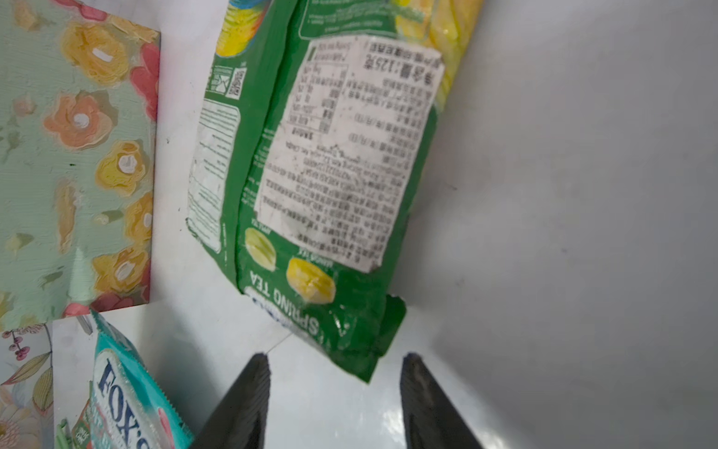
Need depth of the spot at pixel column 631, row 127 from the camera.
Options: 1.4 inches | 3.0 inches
3.0 inches
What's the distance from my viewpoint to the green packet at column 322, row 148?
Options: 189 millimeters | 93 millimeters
93 millimeters
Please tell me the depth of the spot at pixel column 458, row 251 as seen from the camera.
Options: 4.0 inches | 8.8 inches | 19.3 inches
4.0 inches
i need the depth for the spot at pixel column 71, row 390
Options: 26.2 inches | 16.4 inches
16.4 inches
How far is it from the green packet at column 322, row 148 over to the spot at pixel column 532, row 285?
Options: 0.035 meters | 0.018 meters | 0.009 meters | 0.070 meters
0.070 meters
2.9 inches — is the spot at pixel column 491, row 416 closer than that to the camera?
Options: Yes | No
No
